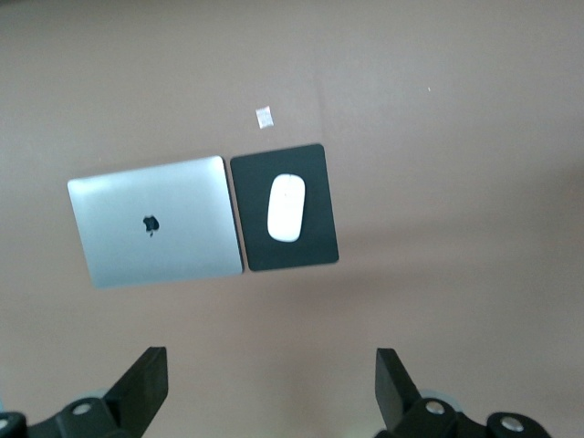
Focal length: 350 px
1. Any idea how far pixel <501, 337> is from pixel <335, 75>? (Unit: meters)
0.522
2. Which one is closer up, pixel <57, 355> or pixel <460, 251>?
pixel <460, 251>
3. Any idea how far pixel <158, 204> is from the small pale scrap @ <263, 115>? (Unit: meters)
0.245
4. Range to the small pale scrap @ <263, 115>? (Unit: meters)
0.583
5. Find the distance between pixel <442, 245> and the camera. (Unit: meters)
0.587
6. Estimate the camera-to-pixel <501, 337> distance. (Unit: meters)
0.604
